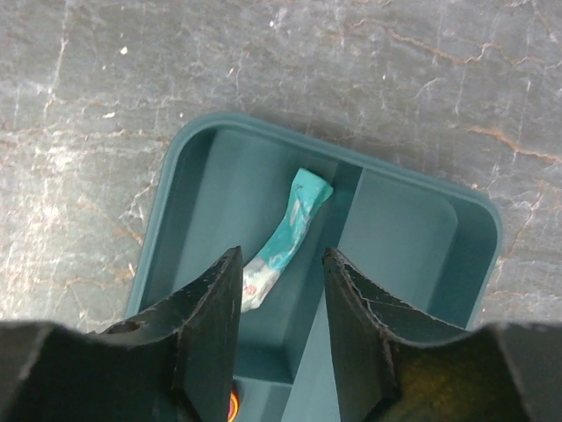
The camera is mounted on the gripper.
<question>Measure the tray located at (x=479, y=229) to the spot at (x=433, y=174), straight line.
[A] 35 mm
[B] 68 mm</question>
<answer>A</answer>
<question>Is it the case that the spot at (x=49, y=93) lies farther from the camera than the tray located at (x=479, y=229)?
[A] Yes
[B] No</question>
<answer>B</answer>
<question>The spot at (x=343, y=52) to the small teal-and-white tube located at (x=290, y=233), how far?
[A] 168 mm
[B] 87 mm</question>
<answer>B</answer>
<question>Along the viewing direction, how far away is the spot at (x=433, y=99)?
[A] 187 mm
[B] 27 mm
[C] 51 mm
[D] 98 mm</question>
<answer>A</answer>
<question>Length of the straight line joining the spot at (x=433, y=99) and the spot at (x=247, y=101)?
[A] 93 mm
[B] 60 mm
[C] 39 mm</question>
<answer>A</answer>
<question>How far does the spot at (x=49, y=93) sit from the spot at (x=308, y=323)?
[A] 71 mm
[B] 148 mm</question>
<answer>B</answer>
